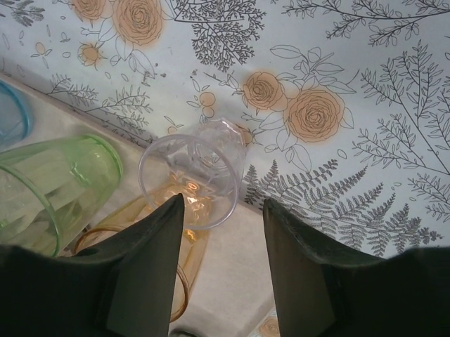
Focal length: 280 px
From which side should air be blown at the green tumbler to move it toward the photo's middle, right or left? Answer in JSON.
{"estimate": "left"}
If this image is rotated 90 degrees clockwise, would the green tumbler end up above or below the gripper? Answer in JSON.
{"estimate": "above"}
